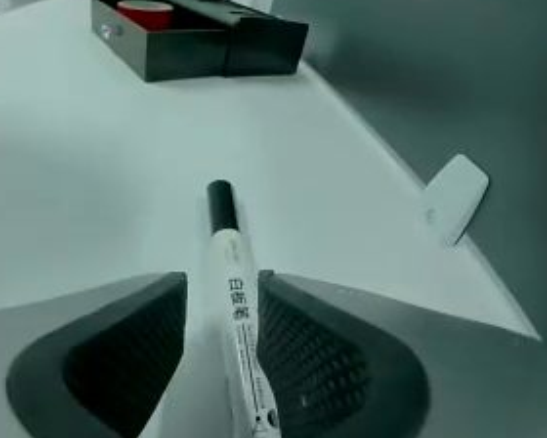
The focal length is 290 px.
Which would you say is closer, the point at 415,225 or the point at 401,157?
the point at 415,225

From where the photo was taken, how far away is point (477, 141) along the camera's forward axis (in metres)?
0.189

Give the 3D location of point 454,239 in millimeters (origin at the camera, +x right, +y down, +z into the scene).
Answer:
(128, 20, 206)

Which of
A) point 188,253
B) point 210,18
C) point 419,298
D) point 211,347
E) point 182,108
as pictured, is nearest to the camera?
point 211,347

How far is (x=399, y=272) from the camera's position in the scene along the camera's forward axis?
0.184 meters

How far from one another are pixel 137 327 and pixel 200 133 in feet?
0.586

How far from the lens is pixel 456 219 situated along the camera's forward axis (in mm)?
200

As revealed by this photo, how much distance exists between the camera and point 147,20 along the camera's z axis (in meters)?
0.328

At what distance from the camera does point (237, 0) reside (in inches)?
59.19

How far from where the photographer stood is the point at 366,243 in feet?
0.638

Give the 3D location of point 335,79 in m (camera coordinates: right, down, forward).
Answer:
(0.087, -0.179, 0.361)

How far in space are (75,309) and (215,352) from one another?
0.217 ft

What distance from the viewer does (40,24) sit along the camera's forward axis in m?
0.316

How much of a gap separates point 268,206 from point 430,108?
0.159 m

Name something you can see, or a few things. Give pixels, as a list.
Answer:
- marker (239, 350)

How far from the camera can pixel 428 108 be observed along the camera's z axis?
0.741 feet

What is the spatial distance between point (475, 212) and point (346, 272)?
105mm

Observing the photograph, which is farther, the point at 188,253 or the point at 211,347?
the point at 188,253
